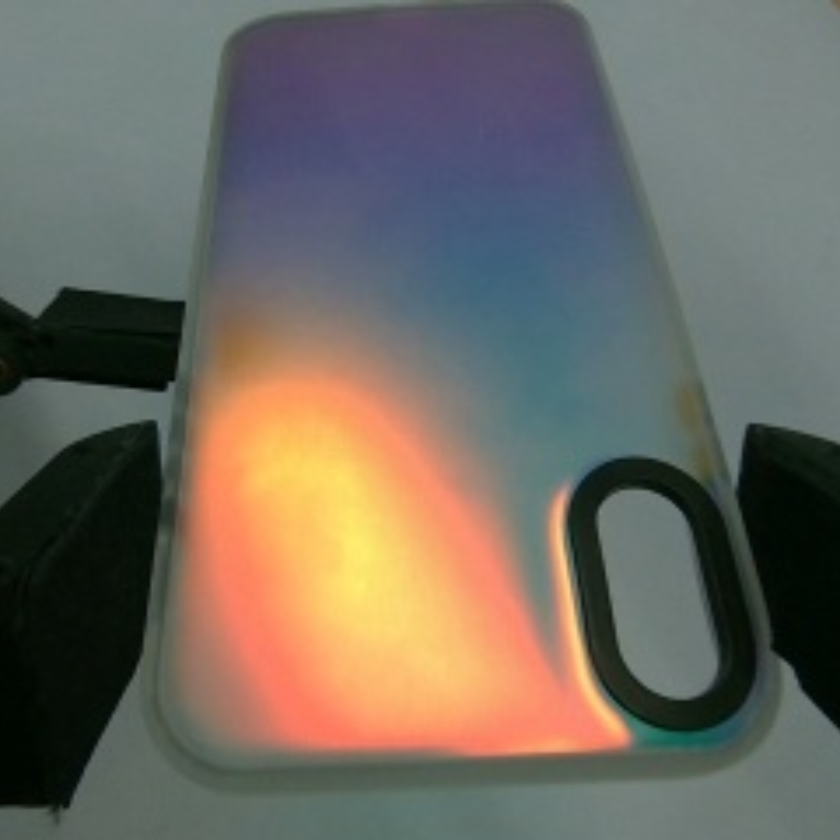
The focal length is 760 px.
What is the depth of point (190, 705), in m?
0.078
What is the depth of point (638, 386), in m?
0.089
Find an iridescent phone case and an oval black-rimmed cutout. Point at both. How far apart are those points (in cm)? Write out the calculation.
Iridescent phone case: at (439, 386), depth ≈ 9.0 cm
Oval black-rimmed cutout: at (631, 474), depth ≈ 8.4 cm
Offset across the image ≈ 2.3 cm
Depth offset = 9.0 − 8.4 = 0.6 cm
Distance = √(offset across the image² + depth offset²) = √(2.3² + 0.6²) = 2.4 cm
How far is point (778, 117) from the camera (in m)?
0.343
